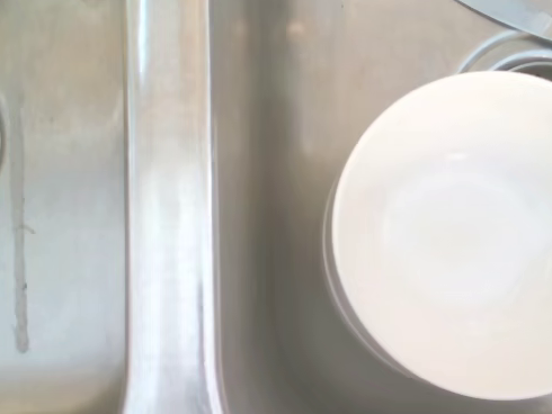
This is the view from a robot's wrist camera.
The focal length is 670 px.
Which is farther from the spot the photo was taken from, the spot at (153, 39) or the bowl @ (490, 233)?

The bowl @ (490, 233).

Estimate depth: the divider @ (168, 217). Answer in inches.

8.9 in.

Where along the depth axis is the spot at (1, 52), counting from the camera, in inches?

17.4 in.

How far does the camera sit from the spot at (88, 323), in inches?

16.9 in.

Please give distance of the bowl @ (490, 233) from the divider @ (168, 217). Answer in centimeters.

19.2 cm.

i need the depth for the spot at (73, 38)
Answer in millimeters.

442 mm.

